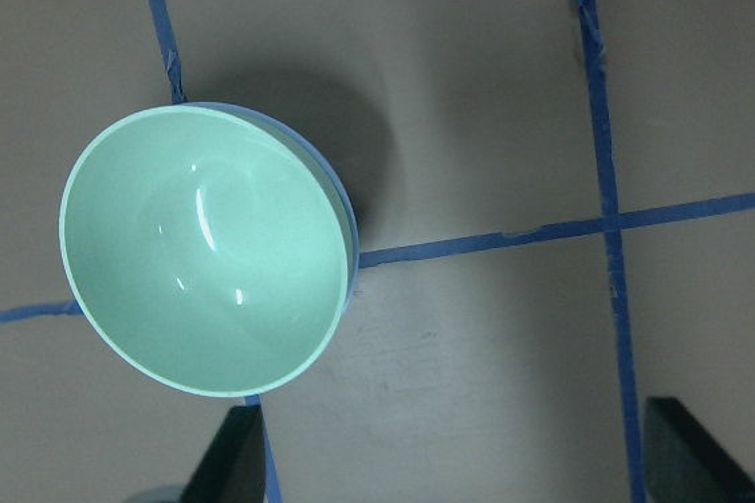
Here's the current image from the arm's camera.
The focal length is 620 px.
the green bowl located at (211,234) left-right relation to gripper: left
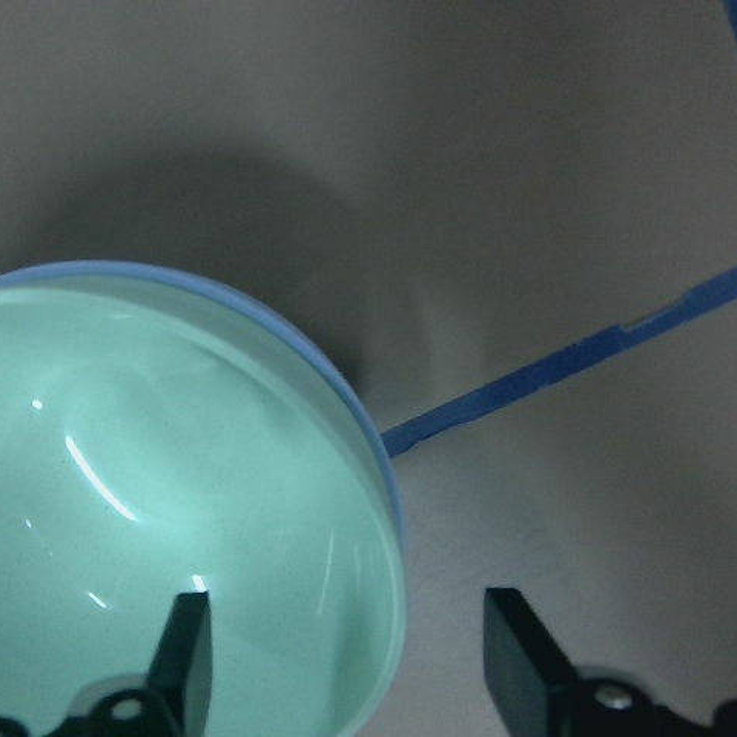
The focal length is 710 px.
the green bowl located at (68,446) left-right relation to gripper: left
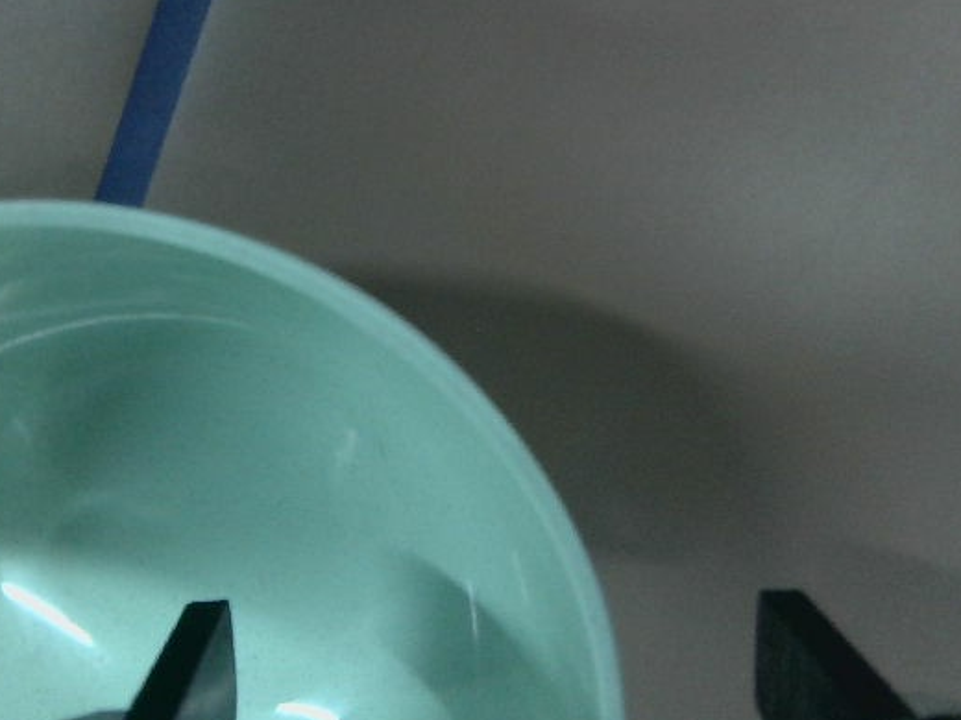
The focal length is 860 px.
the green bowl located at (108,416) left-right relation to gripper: left
